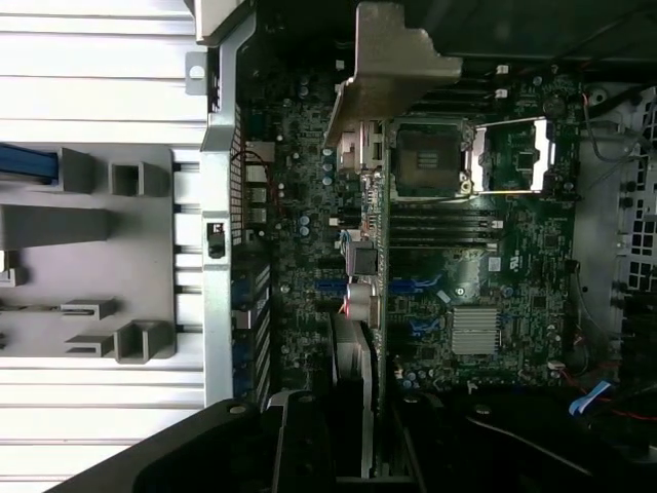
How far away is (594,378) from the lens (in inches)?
15.34

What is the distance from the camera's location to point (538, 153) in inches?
13.02

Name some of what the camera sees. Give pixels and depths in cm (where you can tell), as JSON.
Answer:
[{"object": "open socket", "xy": [429, 158], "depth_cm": 37.0}, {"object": "gpu", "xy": [372, 257]}]

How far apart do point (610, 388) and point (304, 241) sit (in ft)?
0.883

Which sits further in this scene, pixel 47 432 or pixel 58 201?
pixel 47 432

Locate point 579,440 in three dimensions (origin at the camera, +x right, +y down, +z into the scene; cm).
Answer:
(5.5, 4.1, 8.7)

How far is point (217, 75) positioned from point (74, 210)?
0.621ft

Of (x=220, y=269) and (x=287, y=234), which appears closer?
(x=220, y=269)

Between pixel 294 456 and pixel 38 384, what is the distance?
0.445 m

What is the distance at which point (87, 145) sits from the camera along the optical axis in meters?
0.381

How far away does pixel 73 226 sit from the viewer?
0.330 m

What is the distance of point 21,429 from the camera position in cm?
40.9

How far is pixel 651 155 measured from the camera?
1.173 ft

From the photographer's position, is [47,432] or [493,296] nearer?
[493,296]

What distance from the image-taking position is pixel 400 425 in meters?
0.096

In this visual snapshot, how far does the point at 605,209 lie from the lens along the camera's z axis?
1.288 ft

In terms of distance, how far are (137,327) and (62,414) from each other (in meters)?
0.131

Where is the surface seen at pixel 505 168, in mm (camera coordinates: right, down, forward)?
(166, -77, 374)
